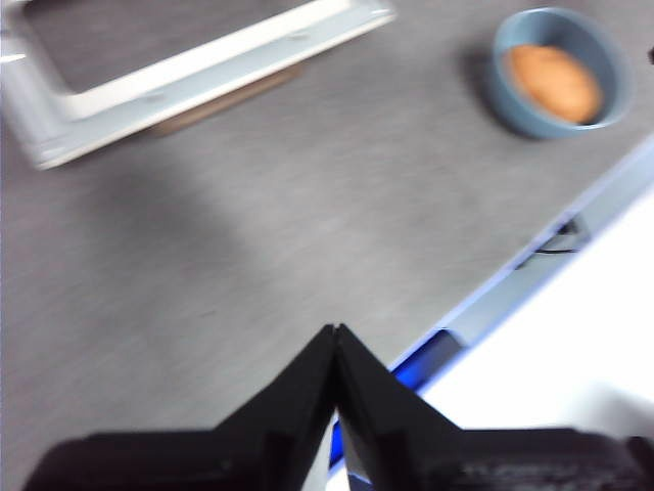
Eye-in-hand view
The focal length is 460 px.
Operator: what is distance between the bowl seen at column 560, row 72 and the open door seen at column 193, row 76
A: 20.3 cm B: 30.8 cm C: 13.3 cm D: 46.8 cm
Robot: B: 30.8 cm
Operator: how far away is the bowl seen at column 560, row 72 from the camera in this shot
A: 40.7 cm B: 135.9 cm C: 60.8 cm D: 90.9 cm
Robot: A: 40.7 cm
Operator: Any idea how far the spot at pixel column 640, row 62 is from the spot at pixel column 597, row 417?
A: 55.2 cm B: 37.3 cm
Robot: B: 37.3 cm
Operator: How far away does the spot at pixel column 442, row 76 sit from the point where this was shot?
A: 43.5 cm B: 22.4 cm C: 84.4 cm
Robot: A: 43.5 cm
Operator: Quick one: the spot at pixel column 640, row 62 nearer the lens than the open door seen at column 193, row 76?
A: No B: Yes
Robot: A: No
Operator: what depth is the spot at pixel column 376, row 226 at
A: 54.5 cm B: 37.7 cm
Robot: B: 37.7 cm
Operator: How far away from the viewer does the spot at pixel column 260, row 122 sit?
A: 19.3 cm B: 38.3 cm
Robot: B: 38.3 cm
